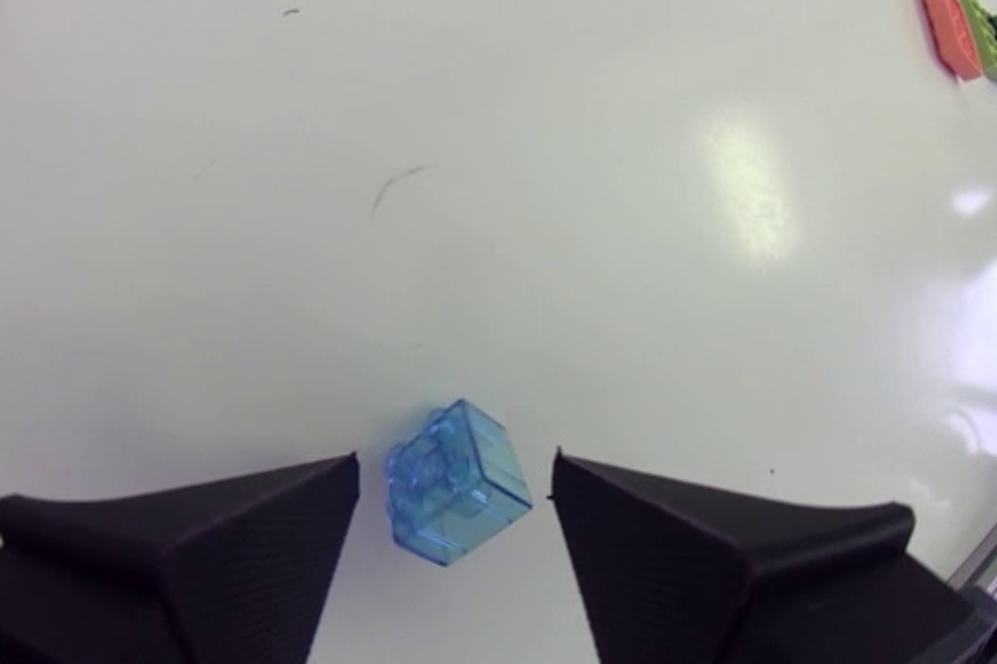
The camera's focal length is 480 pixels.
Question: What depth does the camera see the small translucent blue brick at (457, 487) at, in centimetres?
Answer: 12.1 centimetres

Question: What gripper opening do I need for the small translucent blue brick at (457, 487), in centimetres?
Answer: 4.1 centimetres

